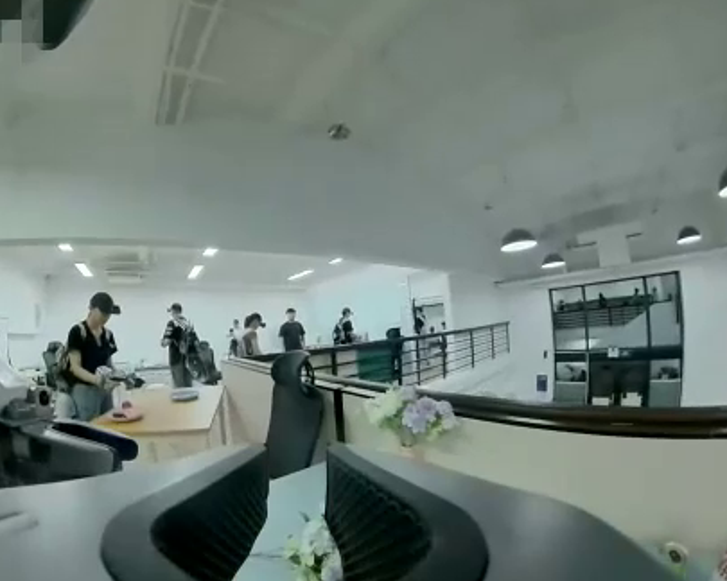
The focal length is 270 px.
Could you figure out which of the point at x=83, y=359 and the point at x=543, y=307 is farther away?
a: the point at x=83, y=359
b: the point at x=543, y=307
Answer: b: the point at x=543, y=307
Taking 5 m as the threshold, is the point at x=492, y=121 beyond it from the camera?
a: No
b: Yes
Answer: a: No
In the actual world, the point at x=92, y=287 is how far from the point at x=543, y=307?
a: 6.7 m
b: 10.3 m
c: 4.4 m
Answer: b: 10.3 m
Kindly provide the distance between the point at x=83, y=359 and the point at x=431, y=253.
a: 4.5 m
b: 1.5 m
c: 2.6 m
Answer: a: 4.5 m
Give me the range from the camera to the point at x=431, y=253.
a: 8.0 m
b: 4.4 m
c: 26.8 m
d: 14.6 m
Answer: b: 4.4 m
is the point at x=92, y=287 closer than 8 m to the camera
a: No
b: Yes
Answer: b: Yes
